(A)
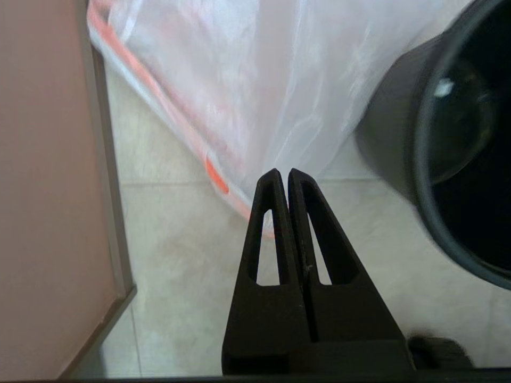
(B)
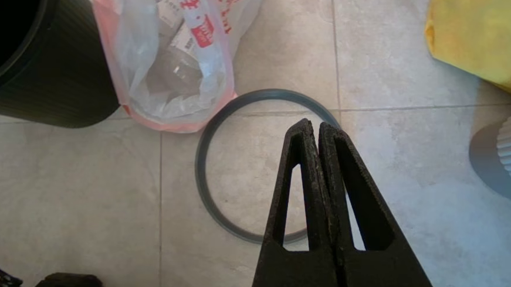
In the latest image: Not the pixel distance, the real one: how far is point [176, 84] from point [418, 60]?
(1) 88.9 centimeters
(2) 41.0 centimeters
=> (2)
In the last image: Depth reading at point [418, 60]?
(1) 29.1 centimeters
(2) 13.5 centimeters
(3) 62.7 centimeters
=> (3)
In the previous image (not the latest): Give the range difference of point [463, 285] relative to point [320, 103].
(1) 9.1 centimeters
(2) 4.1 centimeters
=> (1)
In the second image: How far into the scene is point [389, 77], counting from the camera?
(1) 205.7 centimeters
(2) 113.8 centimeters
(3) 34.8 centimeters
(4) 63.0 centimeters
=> (4)
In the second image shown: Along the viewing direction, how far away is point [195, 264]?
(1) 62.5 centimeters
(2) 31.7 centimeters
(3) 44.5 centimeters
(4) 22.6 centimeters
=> (1)
